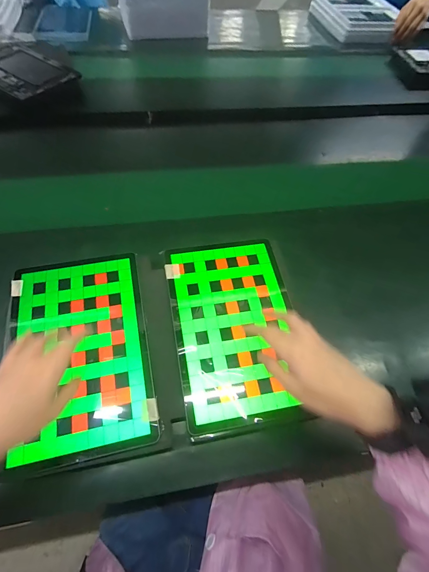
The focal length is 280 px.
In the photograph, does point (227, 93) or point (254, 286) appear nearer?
point (254, 286)

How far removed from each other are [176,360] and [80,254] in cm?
24.5

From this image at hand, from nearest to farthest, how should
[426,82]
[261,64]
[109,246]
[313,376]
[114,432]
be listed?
[313,376] → [114,432] → [109,246] → [426,82] → [261,64]

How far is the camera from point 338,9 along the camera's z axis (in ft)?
3.076

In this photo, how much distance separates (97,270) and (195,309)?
5.91 inches

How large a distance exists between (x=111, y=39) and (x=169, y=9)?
1.144 feet

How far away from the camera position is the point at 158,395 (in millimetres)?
331

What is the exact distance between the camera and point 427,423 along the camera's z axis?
21.9cm

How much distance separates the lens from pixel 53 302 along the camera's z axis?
36.9 cm

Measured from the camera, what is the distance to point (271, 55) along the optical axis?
928 mm

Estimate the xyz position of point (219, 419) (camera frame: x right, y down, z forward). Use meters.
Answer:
(0.005, 0.154, 0.322)

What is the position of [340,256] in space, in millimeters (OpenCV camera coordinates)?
(212, -49, 486)

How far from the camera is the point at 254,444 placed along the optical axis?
347 millimetres

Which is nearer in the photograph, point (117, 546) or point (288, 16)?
point (117, 546)

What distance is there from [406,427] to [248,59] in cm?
109.9

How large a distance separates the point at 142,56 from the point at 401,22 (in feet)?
2.521

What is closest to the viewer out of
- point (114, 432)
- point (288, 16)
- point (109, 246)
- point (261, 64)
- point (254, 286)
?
point (114, 432)

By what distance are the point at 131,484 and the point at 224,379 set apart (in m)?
0.163

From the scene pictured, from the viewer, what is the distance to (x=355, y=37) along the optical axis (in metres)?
0.903

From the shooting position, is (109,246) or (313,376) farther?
(109,246)

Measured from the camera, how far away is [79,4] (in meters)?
1.024

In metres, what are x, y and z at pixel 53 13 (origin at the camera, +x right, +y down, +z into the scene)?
(-0.555, -0.936, 0.980)

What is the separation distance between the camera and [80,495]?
1.018ft
